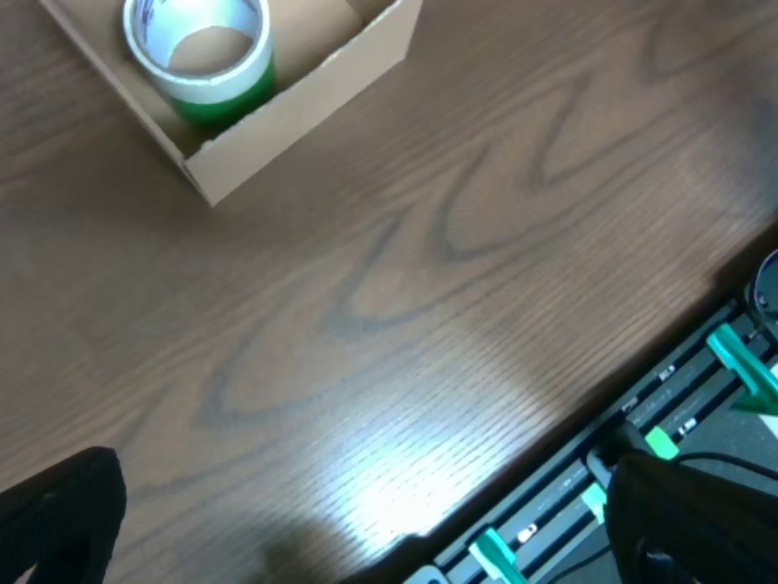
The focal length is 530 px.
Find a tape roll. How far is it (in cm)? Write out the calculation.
Pixel: (216, 98)
Opposite edges: (140, 63), (273, 63)
Size in the image = 273 - 140 = 133 px
True size: about 8.1 cm
Distance from the camera = focal length * true size / size in the image = 530 * 8.1 / 133 = 32.3 cm
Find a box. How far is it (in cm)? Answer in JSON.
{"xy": [331, 59], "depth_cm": 31.3}
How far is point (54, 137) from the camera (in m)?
0.384
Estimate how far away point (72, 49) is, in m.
0.392
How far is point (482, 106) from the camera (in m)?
0.416
